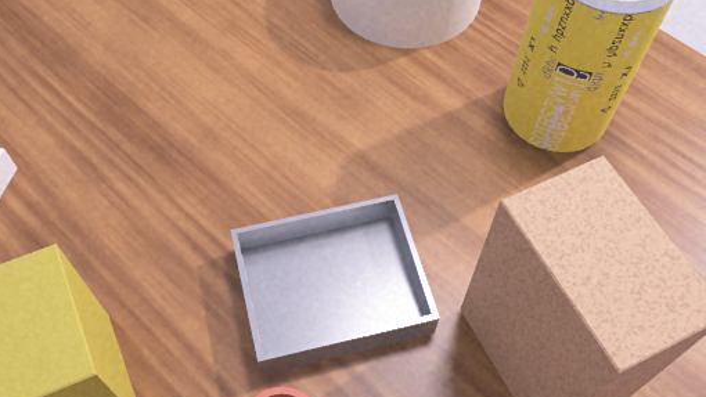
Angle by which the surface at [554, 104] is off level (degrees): 90°
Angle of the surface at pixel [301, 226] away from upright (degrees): 1°
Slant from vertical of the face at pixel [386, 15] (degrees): 0°
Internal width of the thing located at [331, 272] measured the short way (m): 0.071 meters
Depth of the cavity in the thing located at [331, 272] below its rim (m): 0.019 meters
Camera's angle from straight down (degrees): 32°
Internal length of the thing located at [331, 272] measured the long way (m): 0.089 meters
